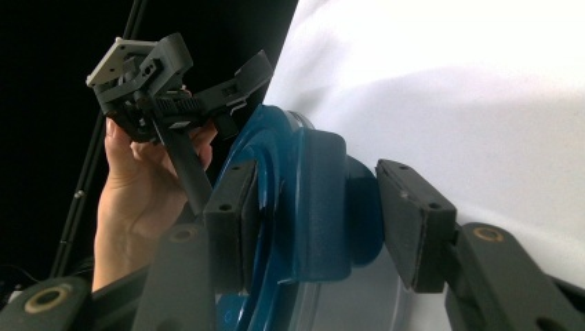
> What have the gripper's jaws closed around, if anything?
a blue plastic piece
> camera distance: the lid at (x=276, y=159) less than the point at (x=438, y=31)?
yep
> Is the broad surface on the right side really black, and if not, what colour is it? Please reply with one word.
White
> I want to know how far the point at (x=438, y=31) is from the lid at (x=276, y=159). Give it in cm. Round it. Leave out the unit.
12
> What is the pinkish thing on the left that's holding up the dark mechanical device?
It is a person's bare hand.
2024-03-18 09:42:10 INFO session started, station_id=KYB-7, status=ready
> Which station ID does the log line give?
KYB-7
